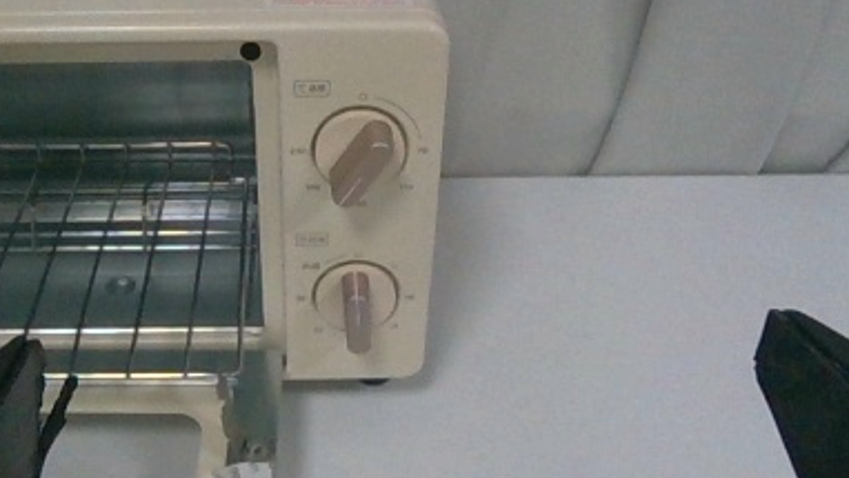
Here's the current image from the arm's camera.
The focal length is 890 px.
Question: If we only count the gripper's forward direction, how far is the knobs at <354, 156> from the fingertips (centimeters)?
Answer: 21.0

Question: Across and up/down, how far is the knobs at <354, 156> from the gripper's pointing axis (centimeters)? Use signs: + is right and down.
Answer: 1.4, 10.1

